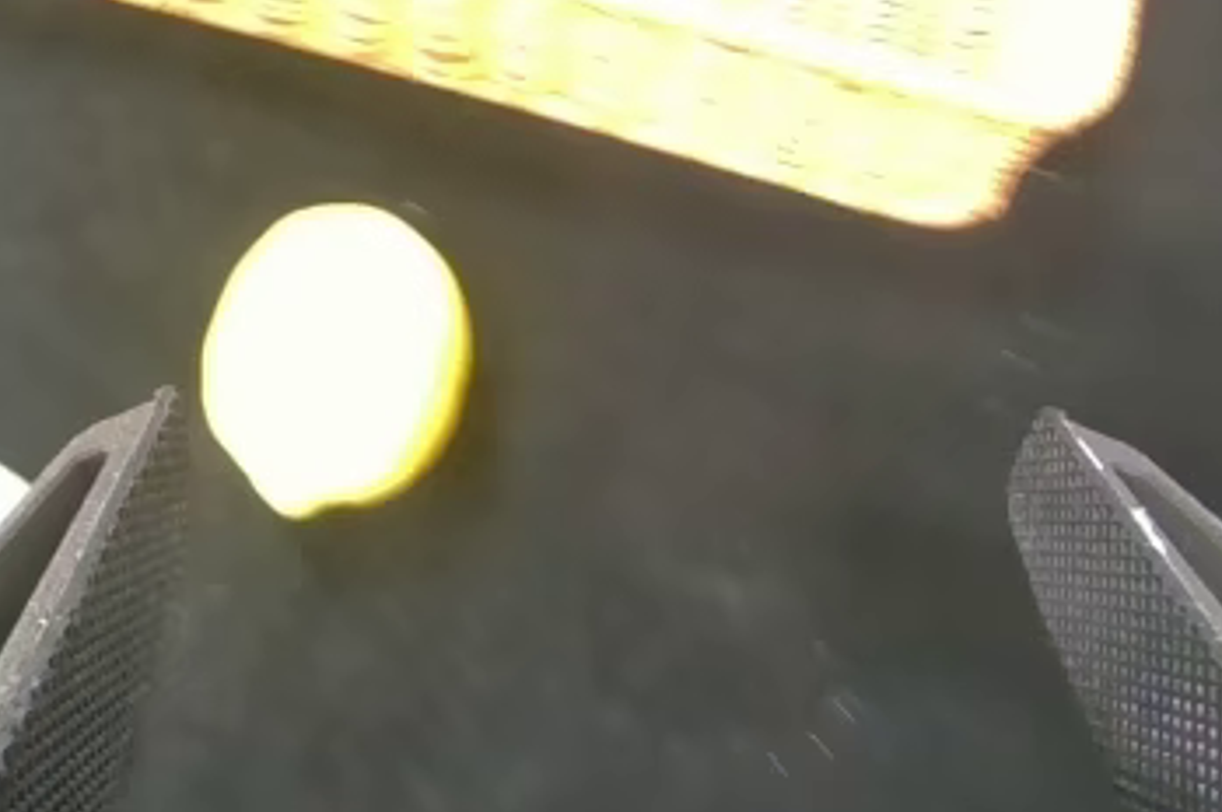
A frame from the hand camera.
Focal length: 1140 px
> gripper aperture needed for the lemon? Roughly is fine. Say it as you would aloud.
Eight centimetres
> depth of the lemon
Roughly is fine. Say it as you would aloud.
Twenty-nine centimetres
